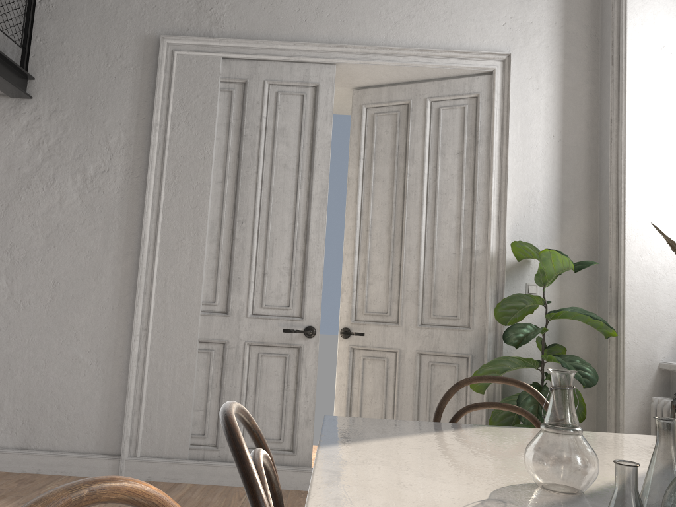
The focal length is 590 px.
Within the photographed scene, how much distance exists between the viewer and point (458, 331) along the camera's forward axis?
3870 mm

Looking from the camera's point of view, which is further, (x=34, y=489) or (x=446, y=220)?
(x=446, y=220)

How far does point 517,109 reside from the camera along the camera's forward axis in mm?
3948

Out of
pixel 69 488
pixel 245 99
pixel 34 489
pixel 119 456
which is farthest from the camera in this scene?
pixel 245 99

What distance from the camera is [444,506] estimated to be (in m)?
0.95

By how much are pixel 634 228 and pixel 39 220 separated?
377 centimetres

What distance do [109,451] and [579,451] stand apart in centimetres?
340

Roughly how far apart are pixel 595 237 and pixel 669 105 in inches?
35.6

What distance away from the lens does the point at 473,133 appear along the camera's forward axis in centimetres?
401

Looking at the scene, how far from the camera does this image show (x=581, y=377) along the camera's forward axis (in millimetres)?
3135

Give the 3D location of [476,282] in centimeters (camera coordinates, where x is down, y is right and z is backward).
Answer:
(16, 92, -386)

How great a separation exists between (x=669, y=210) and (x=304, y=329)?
234cm

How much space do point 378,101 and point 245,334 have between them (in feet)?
6.38

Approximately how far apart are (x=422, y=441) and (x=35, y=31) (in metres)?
4.01

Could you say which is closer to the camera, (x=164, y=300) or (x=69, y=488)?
(x=69, y=488)

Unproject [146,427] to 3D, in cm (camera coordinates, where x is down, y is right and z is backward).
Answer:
(108, -123, -375)

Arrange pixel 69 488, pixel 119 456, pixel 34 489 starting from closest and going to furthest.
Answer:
1. pixel 69 488
2. pixel 34 489
3. pixel 119 456

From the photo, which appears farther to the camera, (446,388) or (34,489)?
(446,388)

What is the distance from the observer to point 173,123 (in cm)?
396

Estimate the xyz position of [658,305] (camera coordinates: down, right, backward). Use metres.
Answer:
(0.28, 1.88, -3.43)

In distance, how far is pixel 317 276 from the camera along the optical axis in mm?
3861

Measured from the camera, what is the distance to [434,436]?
154 cm

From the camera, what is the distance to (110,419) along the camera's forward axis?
3.75m
